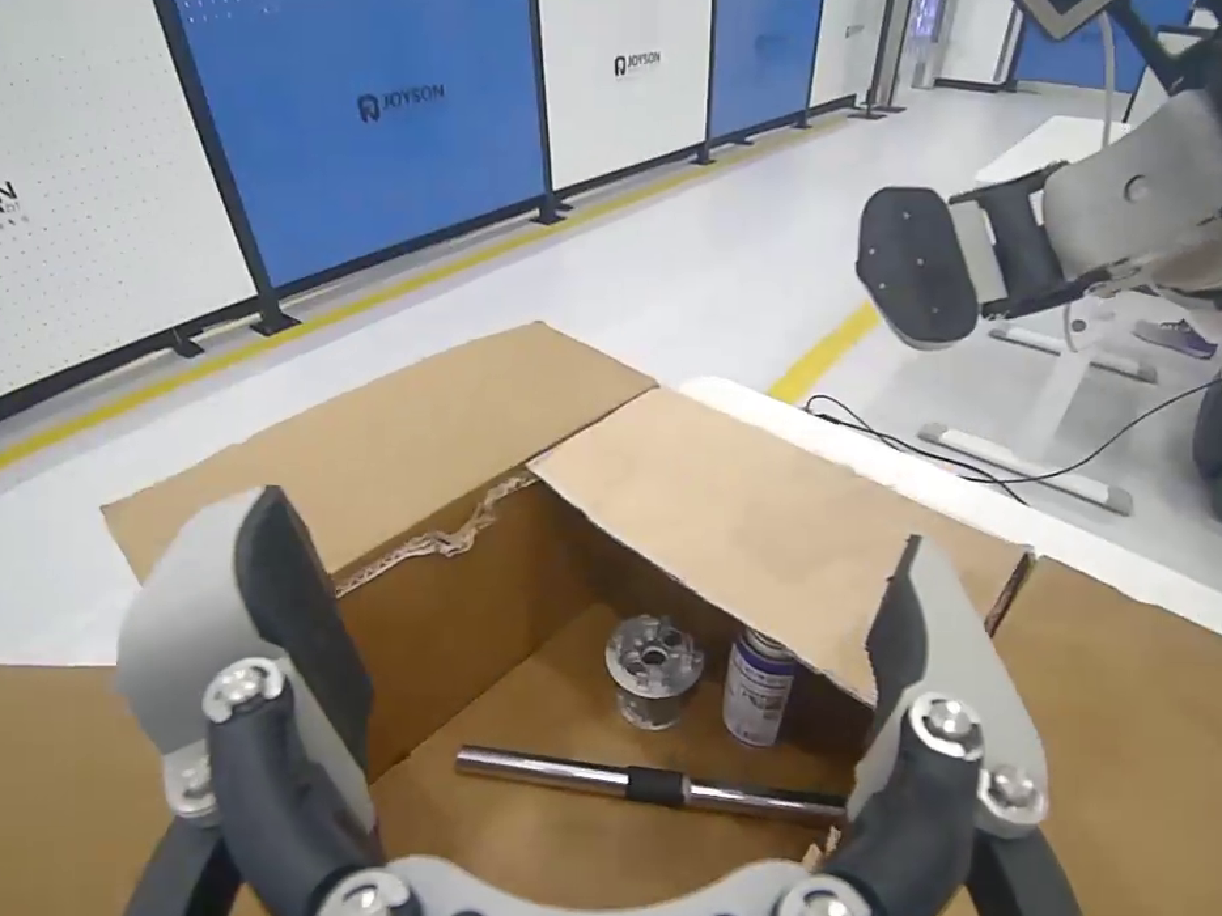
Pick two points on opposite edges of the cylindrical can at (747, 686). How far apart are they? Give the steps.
Actual size ≈ 3.4 cm
Opposite edges: (725, 681), (786, 696)
Apparent size = √((786 - 725)² + (696 - 681)²) = 63 px
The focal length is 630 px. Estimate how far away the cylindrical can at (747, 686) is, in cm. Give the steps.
Distance from the camera = focal length · actual size / apparent size = 630 · 3.4 / 63 = 34.0 cm
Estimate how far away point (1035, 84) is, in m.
5.90
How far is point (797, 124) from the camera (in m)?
4.75
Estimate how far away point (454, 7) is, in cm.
234.1
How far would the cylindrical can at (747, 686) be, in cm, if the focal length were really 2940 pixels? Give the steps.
Distance from the camera = focal length · actual size / apparent size = 2940 · 3.4 / 63 = 158.7 cm
